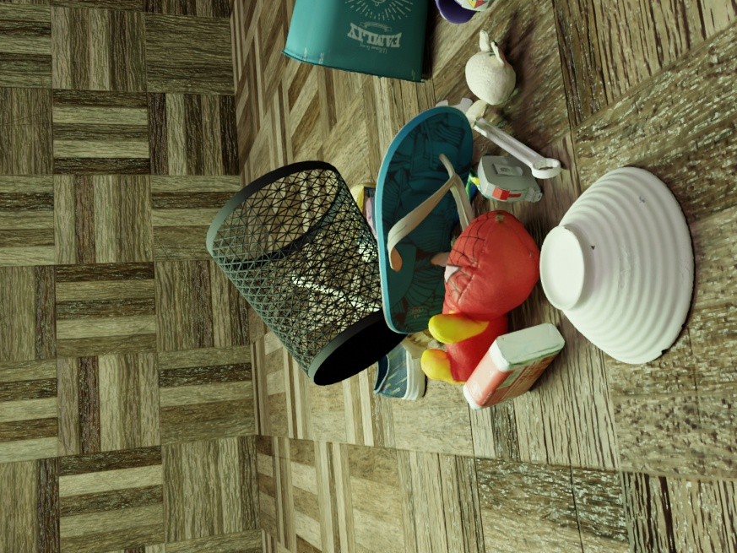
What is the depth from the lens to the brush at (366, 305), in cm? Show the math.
Edge pixels: (283, 314), (439, 314)
Physical size parallel to the image plane ≈ 23.6 cm
Size in pixels = 439 − 283 = 156 px
Focal length ≈ 770 px
Depth = focal length × physical size / size in pixels = 770 × 23.6 / 156 = 116.5 cm
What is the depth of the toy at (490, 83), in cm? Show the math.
Edge pixels: (480, 31), (485, 115)
Physical size parallel to the image plane ≈ 9.8 cm
Size in pixels = √((485 − 480)² + (115 − 31)²) = 84 px
Depth = focal length × physical size / size in pixels = 770 × 9.8 / 84 = 89.8 cm
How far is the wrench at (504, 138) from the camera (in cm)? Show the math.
Edge pixels: (461, 100), (555, 176)
Physical size parallel to the image plane ≈ 14.0 cm
Size in pixels = √((555 − 461)² + (176 − 100)²) = 121 px
Depth = focal length × physical size / size in pixels = 770 × 14.0 / 121 = 89.1 cm
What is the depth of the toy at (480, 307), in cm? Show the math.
Edge pixels: (517, 219), (423, 372)
Physical size parallel to the image plane ≈ 20.2 cm
Size in pixels = √((517 − 423)² + (372 − 219)²) = 180 px
Depth = focal length × physical size / size in pixels = 770 × 20.2 / 180 = 86.4 cm
